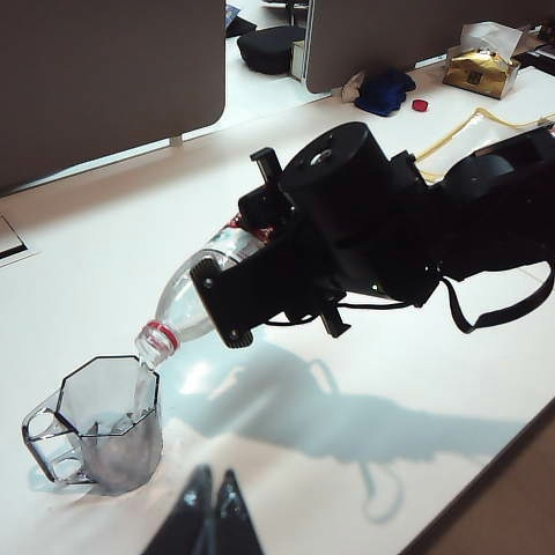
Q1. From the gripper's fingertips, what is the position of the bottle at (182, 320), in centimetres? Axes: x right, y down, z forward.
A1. [-5.9, -0.5, 32.1]

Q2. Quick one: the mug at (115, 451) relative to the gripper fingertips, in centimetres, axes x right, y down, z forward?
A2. [-11.1, 9.8, 32.0]

